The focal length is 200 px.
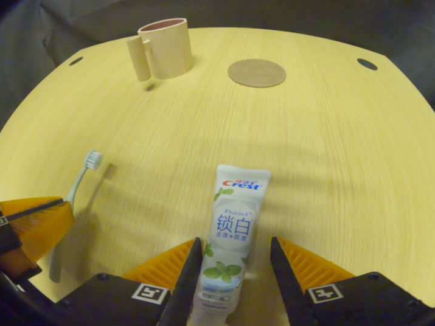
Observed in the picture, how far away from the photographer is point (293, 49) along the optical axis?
32.1 cm

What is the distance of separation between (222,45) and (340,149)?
0.333 m

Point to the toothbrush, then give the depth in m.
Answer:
(82, 172), 0.172 m

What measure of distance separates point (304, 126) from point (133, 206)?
206 millimetres

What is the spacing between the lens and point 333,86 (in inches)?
9.66

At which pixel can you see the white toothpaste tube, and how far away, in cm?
(233, 230), 12.7 cm

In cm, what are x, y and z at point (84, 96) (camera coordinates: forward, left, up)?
(29.4, 26.3, 14.0)

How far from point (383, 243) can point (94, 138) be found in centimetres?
36.5

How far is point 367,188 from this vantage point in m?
0.155

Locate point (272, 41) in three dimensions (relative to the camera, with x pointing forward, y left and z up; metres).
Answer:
(0.351, -0.116, 0.315)

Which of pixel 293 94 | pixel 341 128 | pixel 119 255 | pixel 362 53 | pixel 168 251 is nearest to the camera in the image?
pixel 168 251

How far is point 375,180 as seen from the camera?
0.159 meters

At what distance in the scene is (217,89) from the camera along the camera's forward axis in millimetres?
255

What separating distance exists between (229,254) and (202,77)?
0.271 meters

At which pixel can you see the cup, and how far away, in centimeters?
[164,47], 23.3 centimeters

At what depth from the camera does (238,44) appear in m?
0.342

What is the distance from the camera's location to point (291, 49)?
0.320m

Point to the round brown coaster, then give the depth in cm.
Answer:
(256, 72), 27.2 cm

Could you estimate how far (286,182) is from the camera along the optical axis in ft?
0.561

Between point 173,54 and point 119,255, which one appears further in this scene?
point 173,54

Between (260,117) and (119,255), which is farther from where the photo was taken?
(260,117)
